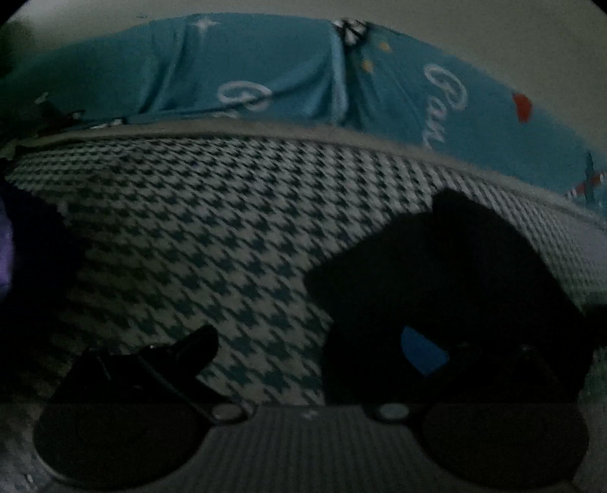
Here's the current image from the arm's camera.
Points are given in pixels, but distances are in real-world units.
| est. distance pixel (186, 238) to pixel (441, 181) | 0.323 m. |
| depth to pixel (335, 160) | 0.334 m. |
| range to pixel (274, 47) | 0.302 m. |
| Euclidean pixel (299, 483)–pixel (274, 270) | 0.194 m. |
